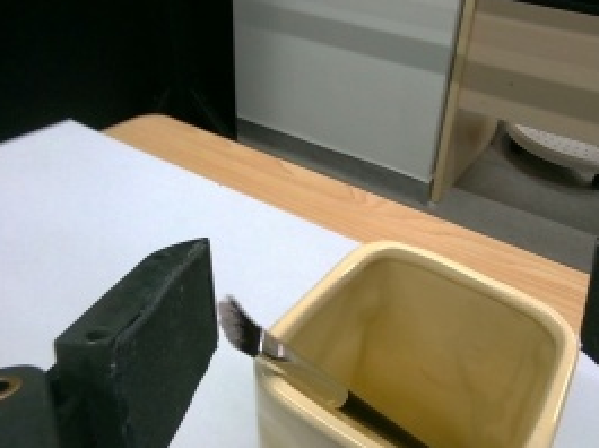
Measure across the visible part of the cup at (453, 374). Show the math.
Physical size: about 8.9 cm
Edge pixels: (256, 374), (570, 374)
Apparent size = 570 - 256 = 314 px
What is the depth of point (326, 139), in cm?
166.7
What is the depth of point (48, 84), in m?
1.25
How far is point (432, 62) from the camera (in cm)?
133.9
